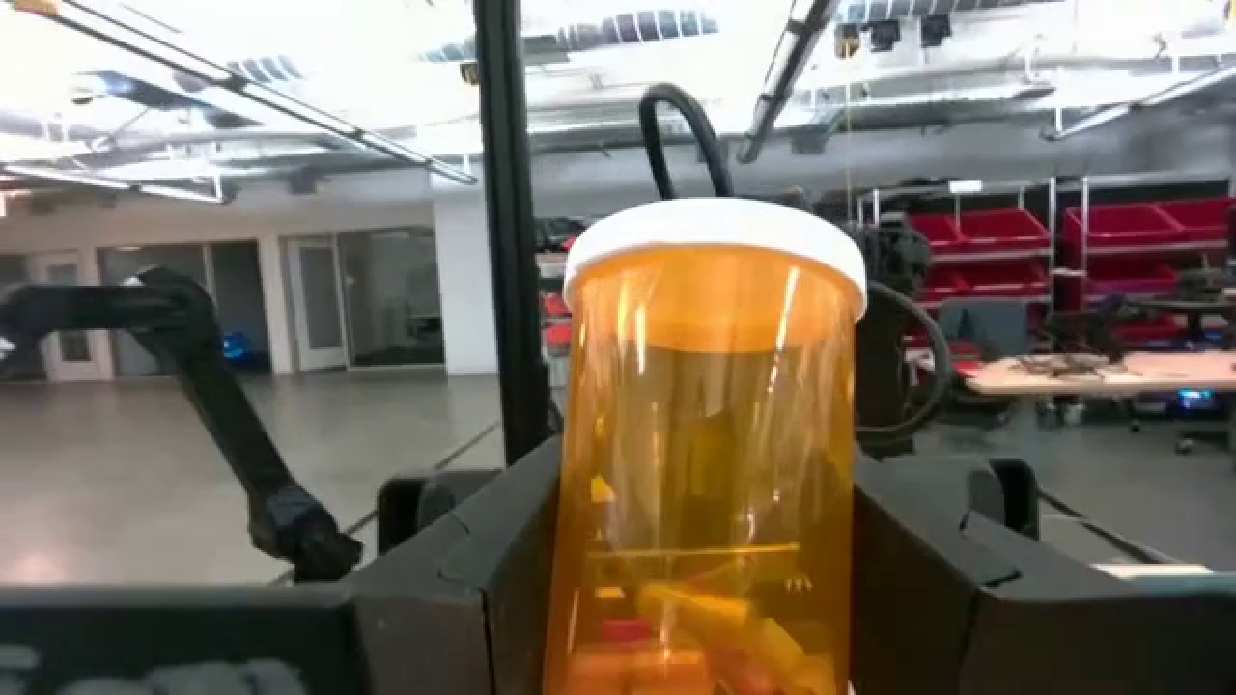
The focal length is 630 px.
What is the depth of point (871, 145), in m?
4.534
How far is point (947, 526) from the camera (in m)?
0.070
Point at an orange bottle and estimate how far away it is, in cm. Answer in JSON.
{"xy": [705, 481], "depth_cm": 7.6}
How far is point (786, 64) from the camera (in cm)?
327.4
